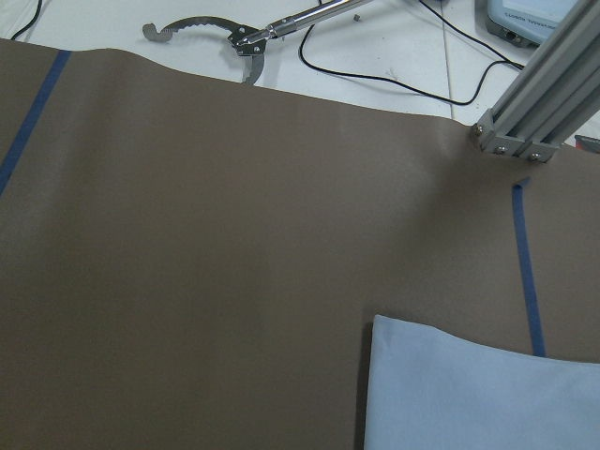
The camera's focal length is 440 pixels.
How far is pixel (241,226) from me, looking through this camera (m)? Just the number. 0.321
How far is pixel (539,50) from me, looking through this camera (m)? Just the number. 0.322
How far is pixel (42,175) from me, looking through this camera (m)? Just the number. 0.313
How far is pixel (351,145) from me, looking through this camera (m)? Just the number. 0.373
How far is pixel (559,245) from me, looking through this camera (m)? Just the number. 0.361
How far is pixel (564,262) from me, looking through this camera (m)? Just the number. 0.354
